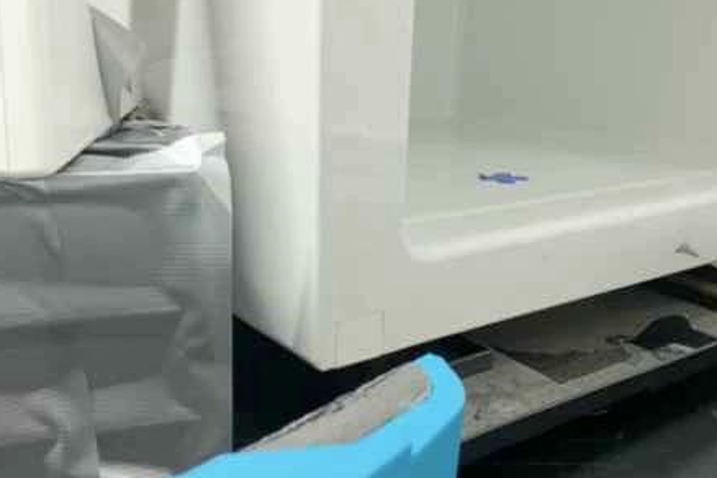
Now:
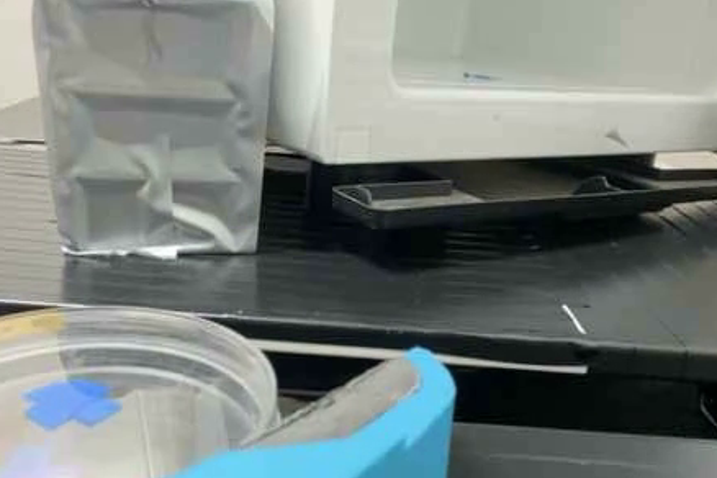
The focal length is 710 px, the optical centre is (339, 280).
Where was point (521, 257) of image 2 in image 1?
[607, 466]
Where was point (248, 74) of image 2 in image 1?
[198, 273]
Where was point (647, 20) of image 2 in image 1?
[687, 80]
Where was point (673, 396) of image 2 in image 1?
out of view
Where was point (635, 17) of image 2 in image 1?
[671, 76]
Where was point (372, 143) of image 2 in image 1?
[385, 329]
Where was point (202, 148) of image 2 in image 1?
[137, 382]
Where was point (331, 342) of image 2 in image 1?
out of view
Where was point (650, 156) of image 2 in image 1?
out of view
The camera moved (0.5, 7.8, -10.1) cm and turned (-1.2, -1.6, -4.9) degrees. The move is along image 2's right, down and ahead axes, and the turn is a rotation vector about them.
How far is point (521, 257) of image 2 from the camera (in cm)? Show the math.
In image 1: (607, 466)
Lens distortion: small
With the camera's turn undone = (607, 466) rotated by (1.2, 1.6, 4.9) degrees = (612, 475)
Disparity in y = 475 - 257 = 218 px
Pixels from centre = 475 - 280 = 195 px
Depth = (focal length * move down - pixels from centre * move ahead) / disparity = (710 * 7.8 - 195 * (-10.1)) / 218 = (5538 - (-1969.5)) / 218 = 7507.5 / 218 = 34.4 cm
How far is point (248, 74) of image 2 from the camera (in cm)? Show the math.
In image 1: (198, 273)
Lens distortion: small
With the camera's turn undone = (198, 273) rotated by (1.2, 1.6, 4.9) degrees = (220, 247)
Disparity in y = 247 - 74 = 173 px
Pixels from centre = 247 - 280 = -33 px
Depth = (focal length * move down - pixels from centre * move ahead) / disparity = (710 * 7.8 - (-33) * (-10.1)) / 173 = (5538 - 333.3) / 173 = 5204.7 / 173 = 30.1 cm
